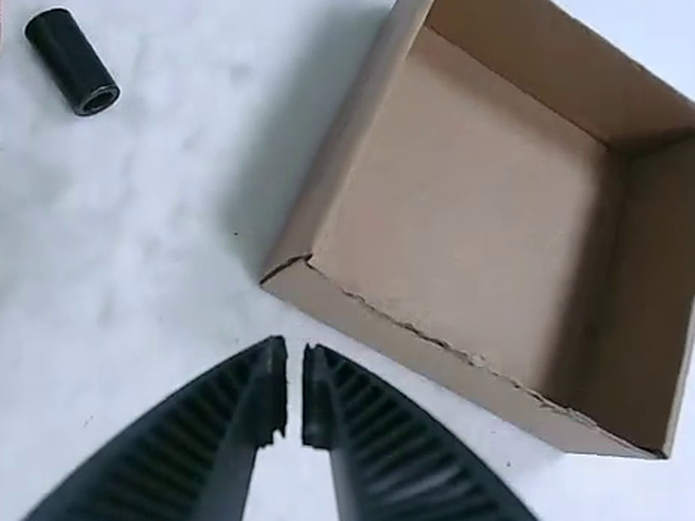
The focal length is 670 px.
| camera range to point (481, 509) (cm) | 9 |
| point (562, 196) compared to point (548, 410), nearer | point (548, 410) |
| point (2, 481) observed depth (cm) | 20 |
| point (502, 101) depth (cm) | 31 |
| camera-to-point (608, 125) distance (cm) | 33 |
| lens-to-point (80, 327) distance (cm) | 22 |
